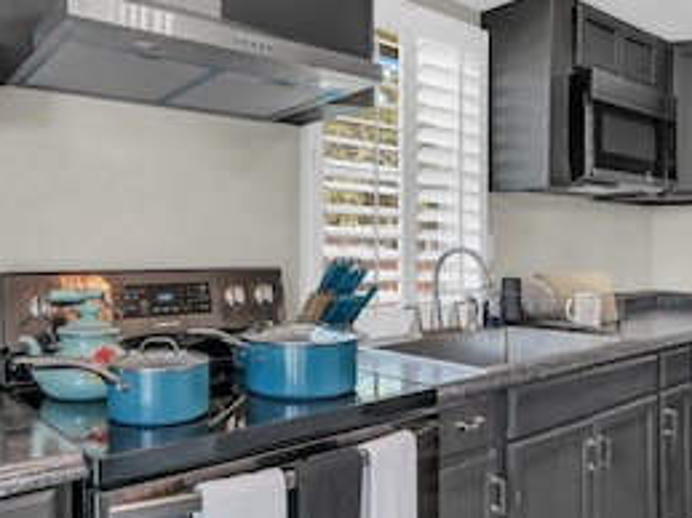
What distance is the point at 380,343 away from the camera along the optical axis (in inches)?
85.8

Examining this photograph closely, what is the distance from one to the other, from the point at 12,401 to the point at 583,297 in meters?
2.18

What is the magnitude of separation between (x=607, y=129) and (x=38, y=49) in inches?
90.5

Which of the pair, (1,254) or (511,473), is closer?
(1,254)

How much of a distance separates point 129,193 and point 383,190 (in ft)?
3.10

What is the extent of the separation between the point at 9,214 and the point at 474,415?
4.09 ft

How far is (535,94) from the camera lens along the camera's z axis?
2.62 meters

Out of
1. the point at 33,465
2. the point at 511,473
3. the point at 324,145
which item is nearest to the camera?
the point at 33,465

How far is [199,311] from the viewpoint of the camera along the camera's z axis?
5.62ft

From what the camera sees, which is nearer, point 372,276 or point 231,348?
point 231,348

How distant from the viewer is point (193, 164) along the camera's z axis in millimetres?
1792

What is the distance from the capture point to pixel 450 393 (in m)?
1.51

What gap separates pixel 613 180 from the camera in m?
2.82

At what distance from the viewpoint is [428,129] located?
8.02ft

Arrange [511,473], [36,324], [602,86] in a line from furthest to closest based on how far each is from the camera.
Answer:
[602,86], [511,473], [36,324]

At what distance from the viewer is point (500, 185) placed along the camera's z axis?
107 inches

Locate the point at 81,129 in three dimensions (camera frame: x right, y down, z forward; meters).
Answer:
(-0.70, -0.34, 1.56)

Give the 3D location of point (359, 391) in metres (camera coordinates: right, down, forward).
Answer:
(0.02, 0.29, 1.40)

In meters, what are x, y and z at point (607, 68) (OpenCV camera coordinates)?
(1.10, -0.83, 2.90)

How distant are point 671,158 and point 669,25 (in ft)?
2.16

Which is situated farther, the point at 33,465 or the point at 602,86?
the point at 602,86

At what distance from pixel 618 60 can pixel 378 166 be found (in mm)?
1414

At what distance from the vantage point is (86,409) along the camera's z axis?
1.20 metres
